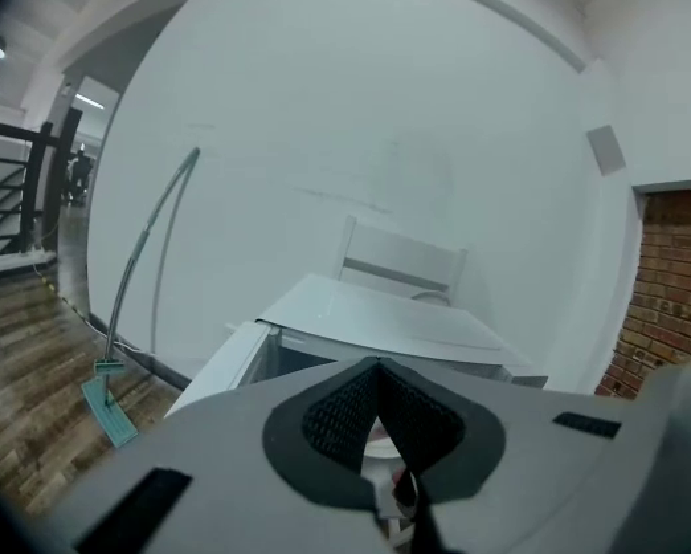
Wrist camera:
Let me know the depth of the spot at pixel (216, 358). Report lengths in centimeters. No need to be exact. 17 centimeters.
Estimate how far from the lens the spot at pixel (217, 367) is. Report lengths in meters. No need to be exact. Close to 0.16 meters.
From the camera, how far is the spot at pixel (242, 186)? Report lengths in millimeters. It's about 538 millimeters away.
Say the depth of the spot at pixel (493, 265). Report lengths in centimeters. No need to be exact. Around 53 centimeters.
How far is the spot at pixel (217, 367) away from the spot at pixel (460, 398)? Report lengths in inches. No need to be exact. Around 7 inches.
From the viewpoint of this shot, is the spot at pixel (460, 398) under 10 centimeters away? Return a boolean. True
